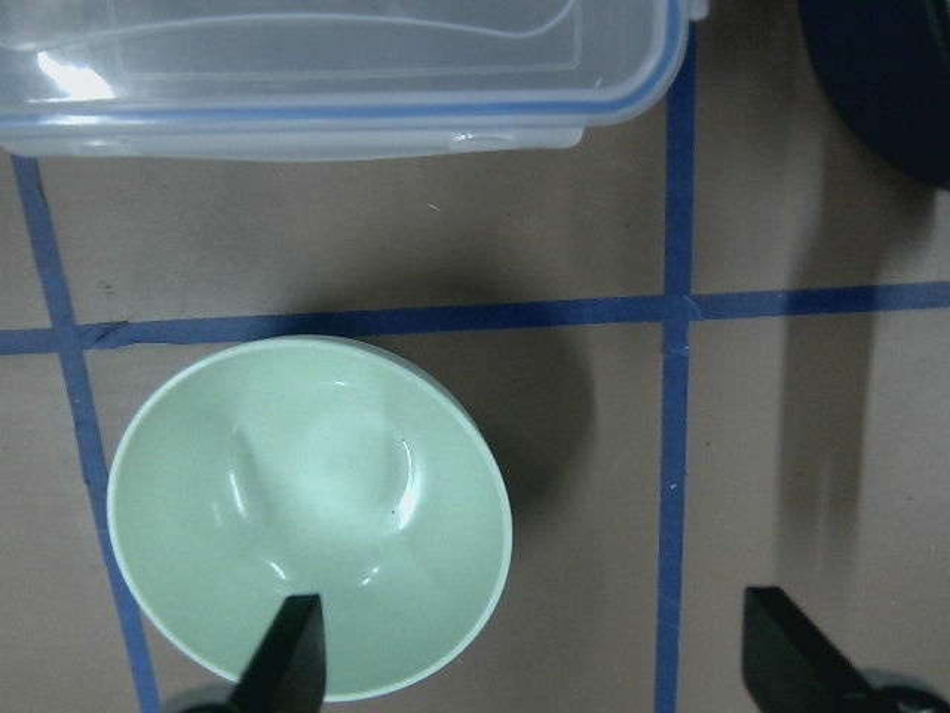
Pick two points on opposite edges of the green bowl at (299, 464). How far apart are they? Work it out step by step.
True size ≈ 13.3 cm
Edge pixels: (111, 472), (509, 556)
Size in the image = √((509 - 111)² + (556 - 472)²) = 407 px
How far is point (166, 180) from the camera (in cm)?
25.3
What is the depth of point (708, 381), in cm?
26.8
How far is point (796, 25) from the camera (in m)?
0.234
